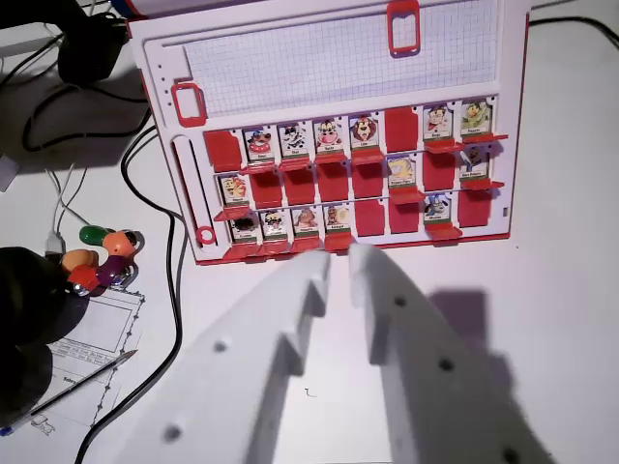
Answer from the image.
depth of the pale gridded panel at (328, 54)
Round it. Spell it out.
Answer:
twenty-seven centimetres
What's the camera depth reading for the plain white worktop at (571, 290)? Round it. Spell it out.
Answer:
thirty centimetres
is there a pen here
Answer:
yep
Depth order question: does point (139, 77) come after point (115, 259) going away from the camera?
Answer:
yep
Based on this photo, what's the distance between the printed paper sheet at (92, 334) and point (592, 327)? Round it. Spell it out.
Answer:
forty-six centimetres
